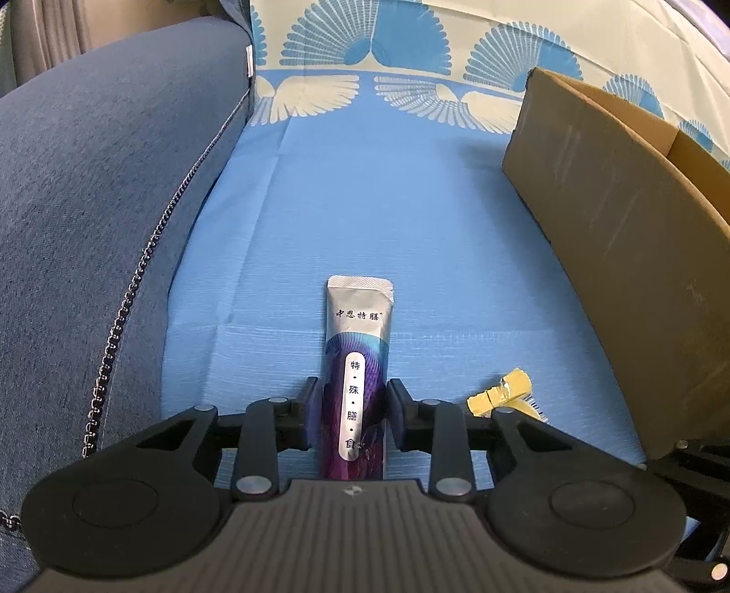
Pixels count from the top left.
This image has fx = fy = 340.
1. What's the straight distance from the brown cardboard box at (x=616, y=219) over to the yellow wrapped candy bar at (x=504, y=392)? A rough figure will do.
roughly 0.14 m
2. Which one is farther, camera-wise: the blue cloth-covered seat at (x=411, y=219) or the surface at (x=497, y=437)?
the blue cloth-covered seat at (x=411, y=219)
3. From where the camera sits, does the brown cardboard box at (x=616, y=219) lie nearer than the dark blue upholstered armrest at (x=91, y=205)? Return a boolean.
false
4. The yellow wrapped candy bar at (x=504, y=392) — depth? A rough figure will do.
roughly 0.16 m
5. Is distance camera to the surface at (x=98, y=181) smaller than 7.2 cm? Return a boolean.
false
